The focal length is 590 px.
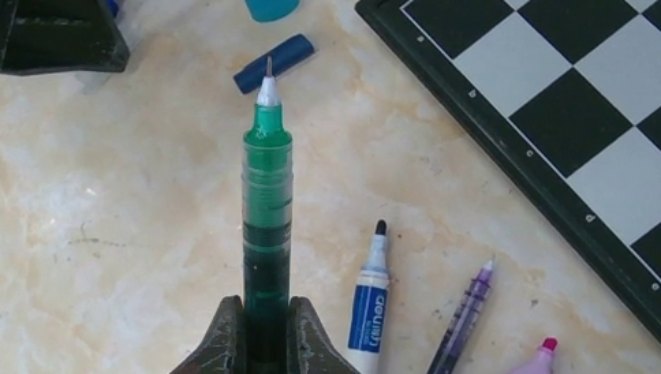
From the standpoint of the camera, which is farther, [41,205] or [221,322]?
[41,205]

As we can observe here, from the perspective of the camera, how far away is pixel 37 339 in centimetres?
28.6

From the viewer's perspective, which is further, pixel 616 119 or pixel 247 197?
pixel 616 119

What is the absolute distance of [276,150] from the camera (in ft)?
0.346

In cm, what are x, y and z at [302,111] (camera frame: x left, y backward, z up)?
(1.5, -29.8, 3.7)

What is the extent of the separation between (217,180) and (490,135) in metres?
0.131

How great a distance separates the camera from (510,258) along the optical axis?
266mm

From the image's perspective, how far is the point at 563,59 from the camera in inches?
10.41

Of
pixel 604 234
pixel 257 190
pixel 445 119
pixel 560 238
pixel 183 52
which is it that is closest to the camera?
pixel 257 190

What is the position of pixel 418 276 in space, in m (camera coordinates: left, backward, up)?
(-0.039, -0.269, -0.041)

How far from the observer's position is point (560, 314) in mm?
257

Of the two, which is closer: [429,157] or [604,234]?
[604,234]

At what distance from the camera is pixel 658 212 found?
0.796 feet

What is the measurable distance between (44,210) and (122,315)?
7.4 centimetres

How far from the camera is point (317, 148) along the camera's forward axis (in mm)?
292

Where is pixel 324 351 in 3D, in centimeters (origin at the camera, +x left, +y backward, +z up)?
(0.1, -10.5, -3.0)

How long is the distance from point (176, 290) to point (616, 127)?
0.685 feet

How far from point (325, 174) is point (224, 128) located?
0.058 metres

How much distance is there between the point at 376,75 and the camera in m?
0.297

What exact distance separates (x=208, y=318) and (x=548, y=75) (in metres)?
0.188

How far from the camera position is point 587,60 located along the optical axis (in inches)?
10.34

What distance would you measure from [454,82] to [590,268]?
0.100 m

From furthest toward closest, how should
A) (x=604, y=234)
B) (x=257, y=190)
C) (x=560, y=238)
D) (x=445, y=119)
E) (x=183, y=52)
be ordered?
(x=183, y=52)
(x=445, y=119)
(x=560, y=238)
(x=604, y=234)
(x=257, y=190)
